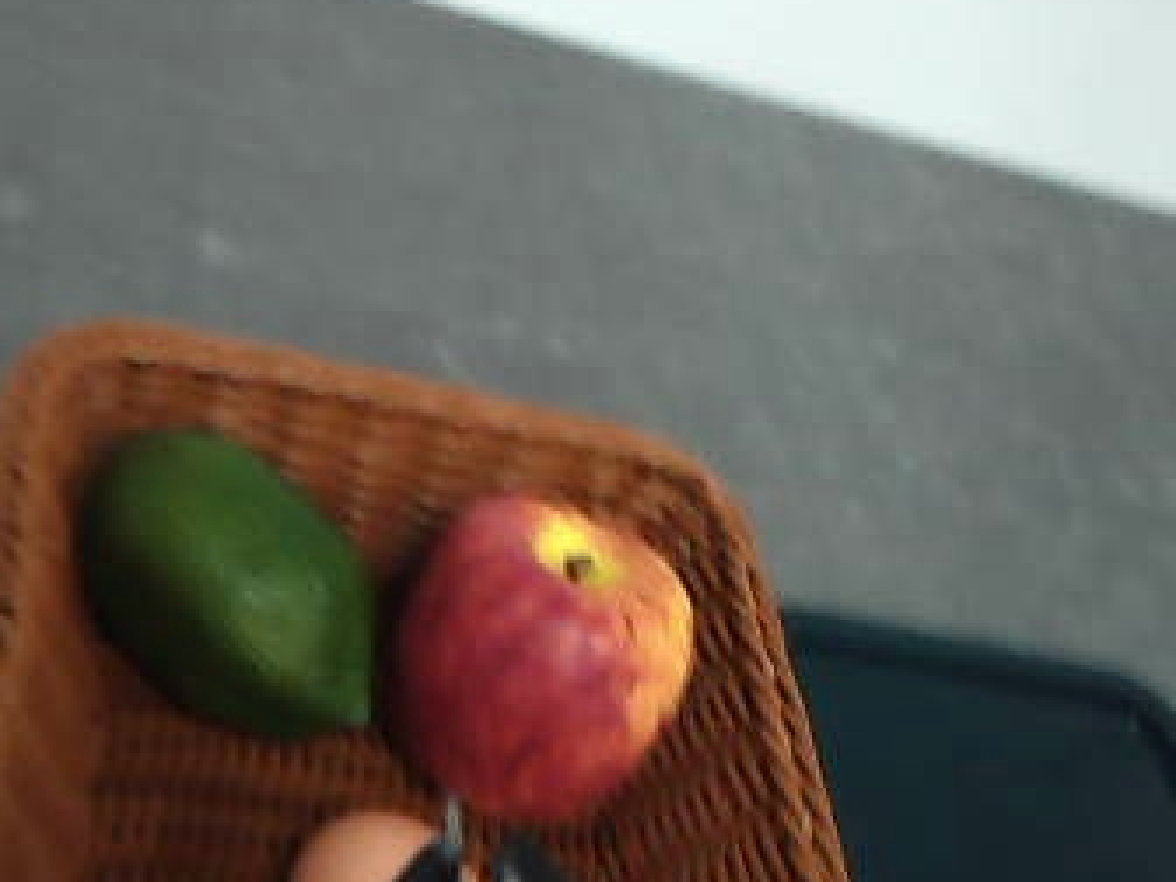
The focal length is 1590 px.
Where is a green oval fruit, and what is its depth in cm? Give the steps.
Position in the image: (225, 586)
Edge pixels: (103, 468), (364, 716)
Size in the image = sqrt((364 - 103)^2 + (716 - 468)^2) = 360 px
Actual size: about 8.4 cm
Distance = focal length * actual size / size in the image = 1590 * 8.4 / 360 = 37.1 cm
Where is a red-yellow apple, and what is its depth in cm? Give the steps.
Position in the image: (544, 631)
Edge pixels: (466, 801), (604, 525)
Size in the image = sqrt((604 - 466)^2 + (801 - 525)^2) = 309 px
Actual size: about 7.4 cm
Distance = focal length * actual size / size in the image = 1590 * 7.4 / 309 = 38.1 cm
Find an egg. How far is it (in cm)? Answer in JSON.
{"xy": [358, 855], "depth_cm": 33.6}
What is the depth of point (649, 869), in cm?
39.0
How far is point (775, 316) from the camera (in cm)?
62.2
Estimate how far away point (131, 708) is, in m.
0.38
